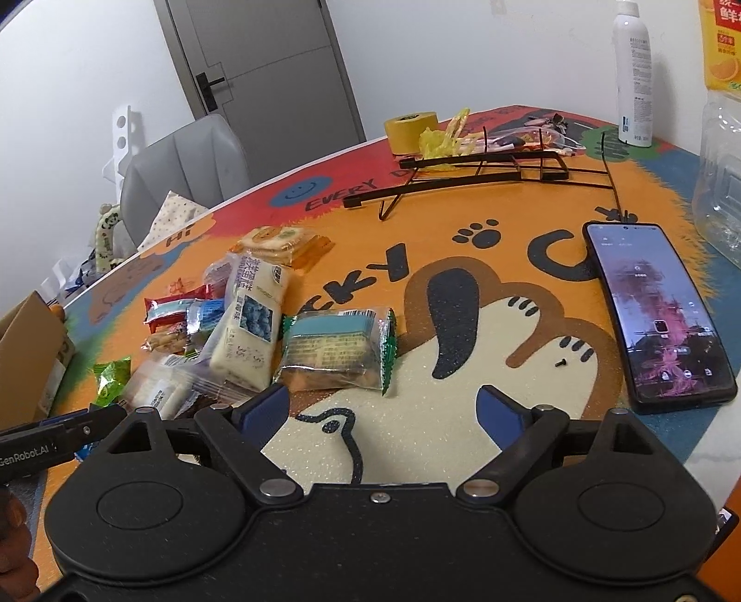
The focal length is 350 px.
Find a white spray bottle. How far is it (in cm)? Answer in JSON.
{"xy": [632, 74], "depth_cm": 29.9}
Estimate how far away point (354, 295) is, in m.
0.26
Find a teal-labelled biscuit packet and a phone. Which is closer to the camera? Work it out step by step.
Teal-labelled biscuit packet: at (338, 352), depth ≈ 18.9 cm
Phone: at (658, 310), depth ≈ 15.8 cm
Comparison: 15.8 < 18.9
Answer: phone
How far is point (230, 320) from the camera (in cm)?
20.4
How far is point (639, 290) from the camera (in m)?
0.17
